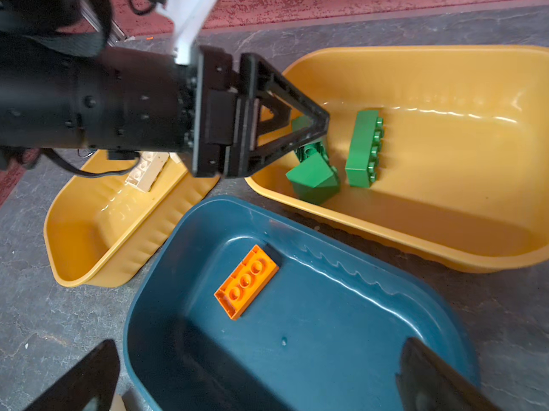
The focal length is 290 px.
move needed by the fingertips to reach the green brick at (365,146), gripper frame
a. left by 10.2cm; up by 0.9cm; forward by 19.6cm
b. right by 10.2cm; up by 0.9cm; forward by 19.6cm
b
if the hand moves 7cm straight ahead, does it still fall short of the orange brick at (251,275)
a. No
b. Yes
b
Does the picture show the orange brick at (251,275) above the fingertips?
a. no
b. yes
b
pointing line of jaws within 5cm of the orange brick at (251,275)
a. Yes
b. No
b
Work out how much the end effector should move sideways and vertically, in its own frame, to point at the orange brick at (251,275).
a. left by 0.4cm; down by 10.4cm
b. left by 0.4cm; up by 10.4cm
a
